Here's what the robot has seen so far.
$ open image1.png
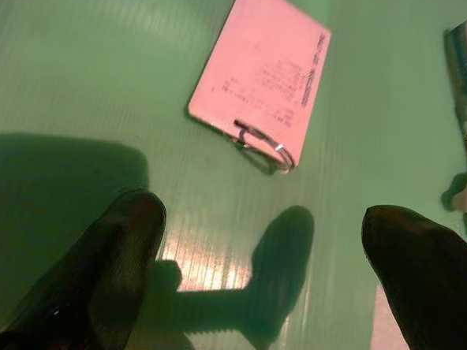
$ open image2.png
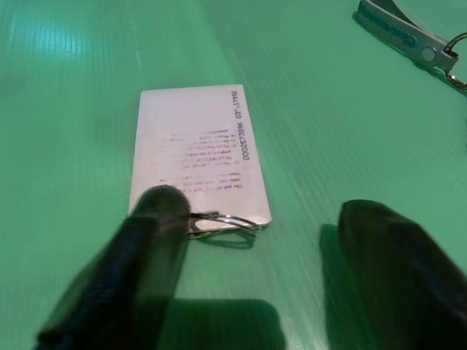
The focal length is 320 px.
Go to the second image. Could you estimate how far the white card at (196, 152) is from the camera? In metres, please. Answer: The white card at (196, 152) sits about 0.129 m away.
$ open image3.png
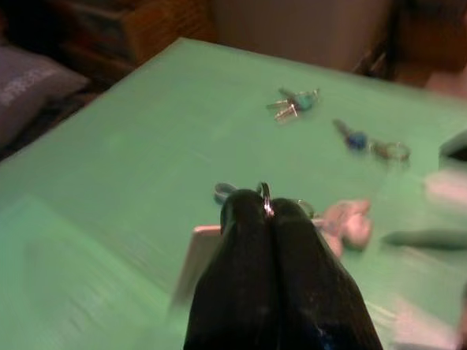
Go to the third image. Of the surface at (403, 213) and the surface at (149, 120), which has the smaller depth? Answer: The surface at (403, 213) is closer to the camera.
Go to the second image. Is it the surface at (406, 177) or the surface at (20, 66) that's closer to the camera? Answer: Closer: the surface at (406, 177)
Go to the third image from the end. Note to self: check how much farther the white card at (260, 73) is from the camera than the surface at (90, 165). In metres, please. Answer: About 0.027 m.
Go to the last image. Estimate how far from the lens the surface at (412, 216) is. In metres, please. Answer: Around 0.263 m.
